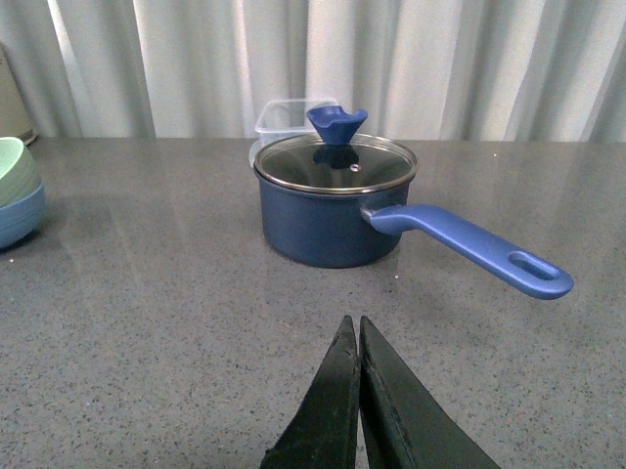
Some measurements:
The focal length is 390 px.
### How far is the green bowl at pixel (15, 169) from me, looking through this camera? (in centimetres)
39.6

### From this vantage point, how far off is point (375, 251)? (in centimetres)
39.2

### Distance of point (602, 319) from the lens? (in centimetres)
33.0

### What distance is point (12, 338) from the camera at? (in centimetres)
31.3

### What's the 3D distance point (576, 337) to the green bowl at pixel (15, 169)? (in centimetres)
54.8

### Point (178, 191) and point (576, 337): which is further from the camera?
point (178, 191)

